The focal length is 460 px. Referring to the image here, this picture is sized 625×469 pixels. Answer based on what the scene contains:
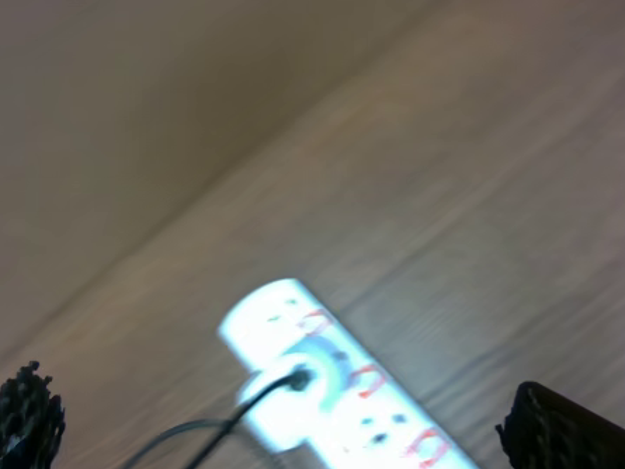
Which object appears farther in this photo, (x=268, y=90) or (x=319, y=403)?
(x=268, y=90)

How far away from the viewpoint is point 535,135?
35.6 centimetres

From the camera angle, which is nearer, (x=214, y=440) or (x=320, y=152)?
(x=214, y=440)

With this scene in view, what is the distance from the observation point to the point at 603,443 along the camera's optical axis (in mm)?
72

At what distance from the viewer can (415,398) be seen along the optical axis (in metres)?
0.316

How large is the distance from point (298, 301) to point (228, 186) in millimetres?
144

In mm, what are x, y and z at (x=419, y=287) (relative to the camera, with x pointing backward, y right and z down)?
(-342, 79, 39)

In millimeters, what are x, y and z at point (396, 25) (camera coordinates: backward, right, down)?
(-422, 77, -191)

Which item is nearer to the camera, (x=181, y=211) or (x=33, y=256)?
(x=33, y=256)

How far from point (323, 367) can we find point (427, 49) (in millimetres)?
293

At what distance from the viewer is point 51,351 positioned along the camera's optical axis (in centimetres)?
41.8

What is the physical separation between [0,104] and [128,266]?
0.648ft

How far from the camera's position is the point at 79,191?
1.119 ft

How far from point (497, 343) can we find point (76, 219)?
331 millimetres

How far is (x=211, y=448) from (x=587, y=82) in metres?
0.404

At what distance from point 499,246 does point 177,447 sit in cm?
28.9

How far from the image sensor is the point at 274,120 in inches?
16.29

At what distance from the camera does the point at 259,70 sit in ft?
1.186

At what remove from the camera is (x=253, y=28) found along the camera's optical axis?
1.083 ft

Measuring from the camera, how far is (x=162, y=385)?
0.373 meters

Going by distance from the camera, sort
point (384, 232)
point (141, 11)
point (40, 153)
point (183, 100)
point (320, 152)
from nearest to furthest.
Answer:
point (141, 11)
point (40, 153)
point (183, 100)
point (384, 232)
point (320, 152)

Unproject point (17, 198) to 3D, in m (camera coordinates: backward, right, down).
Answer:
(-0.313, -0.210, -0.026)

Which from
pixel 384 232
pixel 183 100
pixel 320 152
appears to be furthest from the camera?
pixel 320 152
